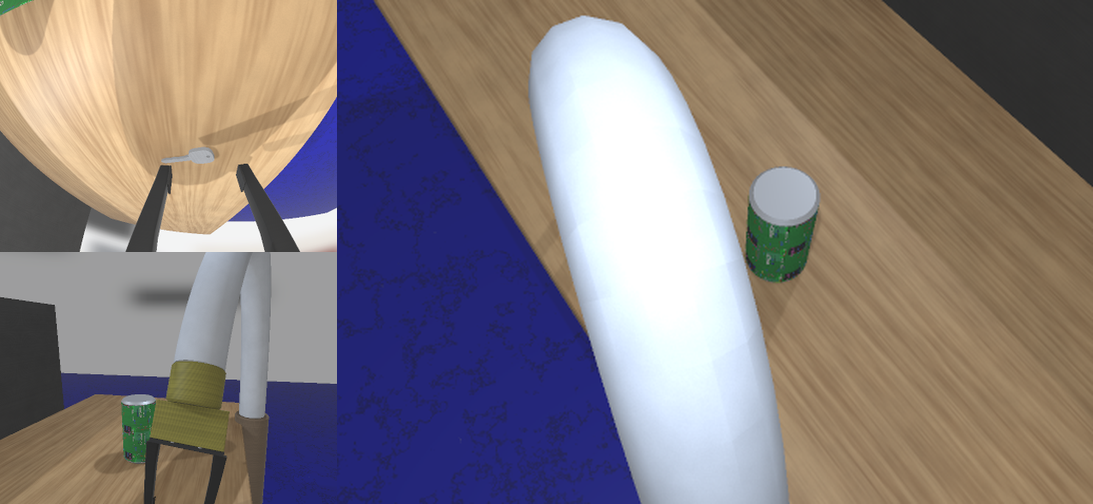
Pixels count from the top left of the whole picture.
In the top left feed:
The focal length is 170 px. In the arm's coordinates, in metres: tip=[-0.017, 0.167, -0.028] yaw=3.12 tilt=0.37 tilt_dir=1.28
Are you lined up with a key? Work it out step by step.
Key: at (195, 156)
Where the gripper would land: (206, 153)
Error right in the image ≈ -0.010 m
Error up in the image ≈ -0.007 m
Image right, in the arm's axes = (cos(yaw), sin(yaw)) = (cos(3.12), sin(3.12)) = (-1.000, 0.022)
Image up, in the arm's axes = (-sin(yaw), cos(yaw)) = (-0.022, -1.000)
Move = error right * image right + error up * image up = -0.010 * (-1.000, 0.022) + (-0.007) * (-0.022, -1.000) = (0.010, 0.007) m
New position = tip + move = (-0.017, 0.167) + (0.010, 0.007) = (-0.007, 0.174) m
Distance to move = sqrt(0.010^2 + 0.007^2) = 0.012 m
Lined up (within 0.02 m)? 0.012 < 0.02, so yes
